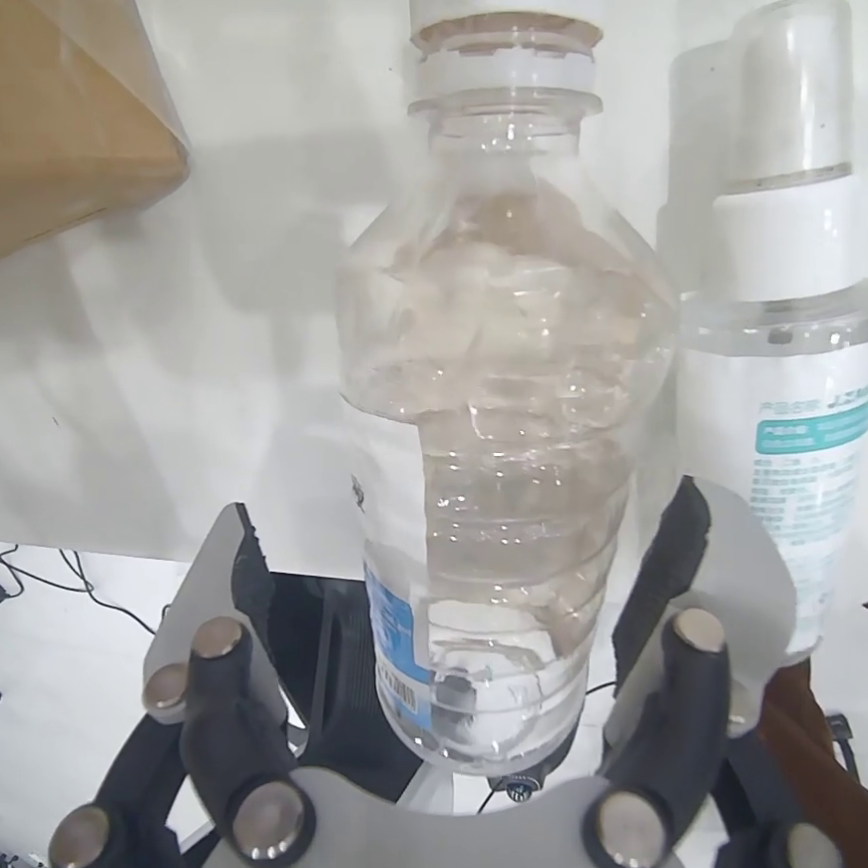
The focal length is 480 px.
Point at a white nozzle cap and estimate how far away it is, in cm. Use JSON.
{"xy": [794, 89], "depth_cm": 7.3}
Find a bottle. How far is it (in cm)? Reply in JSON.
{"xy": [489, 492], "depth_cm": 8.8}
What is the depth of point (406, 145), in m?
0.110
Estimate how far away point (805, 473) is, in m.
0.093
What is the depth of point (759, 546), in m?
0.087
